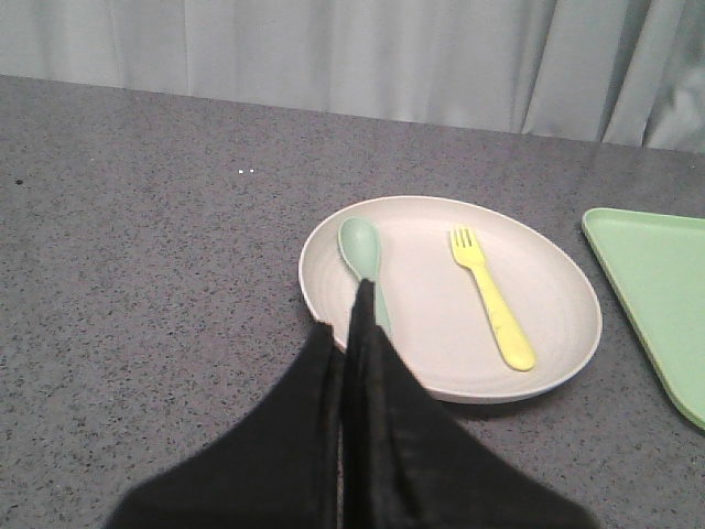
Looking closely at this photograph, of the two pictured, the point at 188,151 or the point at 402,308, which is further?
the point at 188,151

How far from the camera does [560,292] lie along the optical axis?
17.05 inches

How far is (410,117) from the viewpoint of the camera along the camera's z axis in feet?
2.36

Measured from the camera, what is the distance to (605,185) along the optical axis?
626 mm

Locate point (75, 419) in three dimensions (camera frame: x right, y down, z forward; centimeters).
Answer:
(-16.1, 10.4, 31.5)

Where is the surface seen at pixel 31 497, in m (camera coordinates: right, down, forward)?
(-0.164, 0.131, 0.276)

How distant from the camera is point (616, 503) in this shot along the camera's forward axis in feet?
1.01

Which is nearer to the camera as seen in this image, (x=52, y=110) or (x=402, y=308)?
(x=402, y=308)

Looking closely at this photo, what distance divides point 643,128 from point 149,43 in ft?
2.12

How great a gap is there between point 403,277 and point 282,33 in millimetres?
372

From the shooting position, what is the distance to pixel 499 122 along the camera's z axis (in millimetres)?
723

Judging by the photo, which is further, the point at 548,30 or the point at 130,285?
the point at 548,30

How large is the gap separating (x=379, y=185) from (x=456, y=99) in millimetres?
211

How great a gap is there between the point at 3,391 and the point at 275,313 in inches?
6.84

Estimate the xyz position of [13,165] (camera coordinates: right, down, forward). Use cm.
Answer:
(-33.1, -7.2, 53.0)

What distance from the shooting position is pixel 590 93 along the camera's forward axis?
69.4 cm

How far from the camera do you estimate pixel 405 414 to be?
8.2 cm

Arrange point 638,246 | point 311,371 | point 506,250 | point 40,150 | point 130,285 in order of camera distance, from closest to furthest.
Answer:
point 311,371 → point 130,285 → point 506,250 → point 638,246 → point 40,150

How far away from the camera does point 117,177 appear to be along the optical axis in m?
0.53

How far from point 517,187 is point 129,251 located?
1.318 feet

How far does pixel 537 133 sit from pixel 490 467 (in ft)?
2.35

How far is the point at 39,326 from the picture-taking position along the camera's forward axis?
14.55 inches

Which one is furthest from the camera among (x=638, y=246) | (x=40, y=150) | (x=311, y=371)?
(x=40, y=150)
